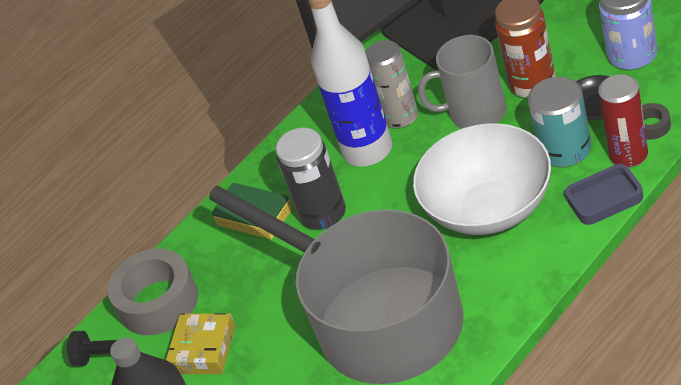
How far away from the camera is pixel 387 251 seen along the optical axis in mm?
2227

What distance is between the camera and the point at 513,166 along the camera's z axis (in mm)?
2310

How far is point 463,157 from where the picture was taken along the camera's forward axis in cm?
232.7

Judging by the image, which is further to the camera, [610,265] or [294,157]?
[610,265]

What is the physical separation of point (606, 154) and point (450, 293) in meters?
0.36

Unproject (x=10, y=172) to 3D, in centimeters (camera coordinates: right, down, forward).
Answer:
(-77.7, -4.6, 391.6)

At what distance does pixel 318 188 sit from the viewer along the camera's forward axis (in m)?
2.27

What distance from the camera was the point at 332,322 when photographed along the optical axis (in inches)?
87.01

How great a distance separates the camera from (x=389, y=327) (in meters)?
2.04

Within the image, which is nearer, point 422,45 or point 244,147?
point 422,45

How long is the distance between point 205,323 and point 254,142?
1589mm

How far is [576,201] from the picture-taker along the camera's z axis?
223.6cm

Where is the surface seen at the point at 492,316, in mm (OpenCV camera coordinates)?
(198, 161, 2159)

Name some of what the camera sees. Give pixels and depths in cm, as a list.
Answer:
- jar (524, 44): 233.2 cm

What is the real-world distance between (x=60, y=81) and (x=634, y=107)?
2.19m

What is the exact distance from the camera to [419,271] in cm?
223.5

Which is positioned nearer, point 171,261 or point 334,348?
point 334,348

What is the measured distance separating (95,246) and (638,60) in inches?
64.93
